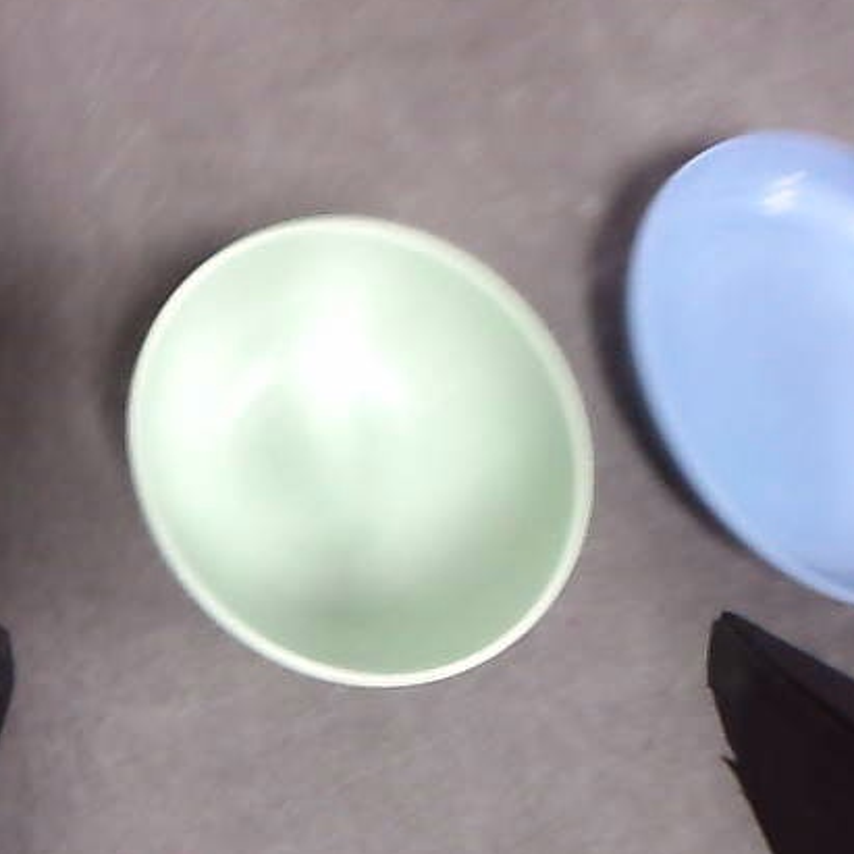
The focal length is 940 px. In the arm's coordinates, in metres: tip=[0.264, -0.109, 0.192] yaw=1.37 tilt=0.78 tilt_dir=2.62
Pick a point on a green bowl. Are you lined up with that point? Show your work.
Green bowl: pixel (360, 454)
Going straight down, the gripper lands at: (194, 724)
Error right in the picture ≈ 0.048 m
Error up in the picture ≈ 0.085 m
Picture right, in the arm's axes = (cos(yaw), sin(yaw)) = (cos(1.37), sin(1.37)) = (0.199, 0.980)
Picture up, in the arm's axes = (-sin(yaw), cos(yaw)) = (-0.980, 0.199)
Move = error right × picture right + error up × picture up = 0.048 × (0.199, 0.980) + 0.085 × (-0.980, 0.199) = (-0.074, 0.064) m
New position = tip + move = (0.264, -0.109) + (-0.074, 0.064) = (0.190, -0.045) m
Distance to move = √((-0.074)² + 0.064²) = 0.098 m
Lined up (within 0.02 m)? 0.098 ≥ 0.02, so no
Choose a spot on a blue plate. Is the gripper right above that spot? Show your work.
Blue plate: pixel (821, 329)
Going straight down, the gripper lands at: (194, 724)
Error right in the picture ≈ 0.255 m
Error up in the picture ≈ 0.162 m
Picture right, in the arm's axes = (cos(yaw), sin(yaw)) = (cos(1.37), sin(1.37)) = (0.199, 0.980)
Picture up, in the arm's axes = (-sin(yaw), cos(yaw)) = (-0.980, 0.199)
Move = error right × picture right + error up × picture up = 0.255 × (0.199, 0.980) + 0.162 × (-0.980, 0.199) = (-0.108, 0.282) m
New position = tip + move = (0.264, -0.109) + (-0.108, 0.282) = (0.156, 0.173) m
Distance to move = √((-0.108)² + 0.282²) = 0.302 m
Lined up (within 0.02 m)? 0.302 ≥ 0.02, so no
